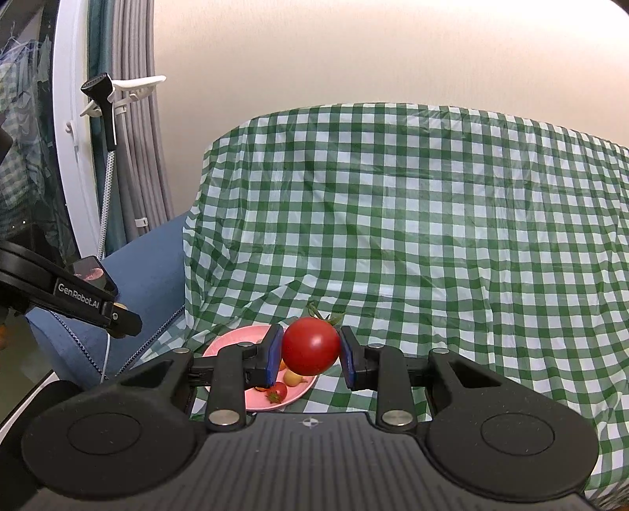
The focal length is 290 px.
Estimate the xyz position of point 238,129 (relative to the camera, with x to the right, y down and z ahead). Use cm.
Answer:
(-22.1, -40.0, 80.2)

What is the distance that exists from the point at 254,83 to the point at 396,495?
107.4 cm

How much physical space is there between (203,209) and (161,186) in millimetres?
532

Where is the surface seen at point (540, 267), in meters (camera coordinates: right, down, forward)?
(0.545, 0.011, 0.545)

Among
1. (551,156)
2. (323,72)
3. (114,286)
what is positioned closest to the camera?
(114,286)

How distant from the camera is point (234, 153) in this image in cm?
78.9

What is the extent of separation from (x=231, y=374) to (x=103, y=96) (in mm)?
965

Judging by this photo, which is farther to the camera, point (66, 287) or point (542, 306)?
point (542, 306)

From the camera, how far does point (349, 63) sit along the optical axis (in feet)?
2.480

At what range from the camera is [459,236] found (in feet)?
2.171

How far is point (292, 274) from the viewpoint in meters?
0.721

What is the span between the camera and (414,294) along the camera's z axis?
0.631m

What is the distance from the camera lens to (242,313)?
0.592 metres

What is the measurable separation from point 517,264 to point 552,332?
0.635 feet

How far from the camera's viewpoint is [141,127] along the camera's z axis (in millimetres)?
916

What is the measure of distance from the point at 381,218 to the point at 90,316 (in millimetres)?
668

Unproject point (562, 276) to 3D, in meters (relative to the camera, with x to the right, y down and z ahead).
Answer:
(0.593, 0.032, 0.505)

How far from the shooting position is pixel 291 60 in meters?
0.795

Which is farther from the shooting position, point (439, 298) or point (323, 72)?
point (323, 72)

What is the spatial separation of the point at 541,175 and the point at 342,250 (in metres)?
0.608

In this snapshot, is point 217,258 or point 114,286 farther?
point 217,258

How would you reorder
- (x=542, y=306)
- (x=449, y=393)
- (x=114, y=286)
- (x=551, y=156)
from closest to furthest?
1. (x=449, y=393)
2. (x=114, y=286)
3. (x=542, y=306)
4. (x=551, y=156)

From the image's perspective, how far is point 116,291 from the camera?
41.3 cm
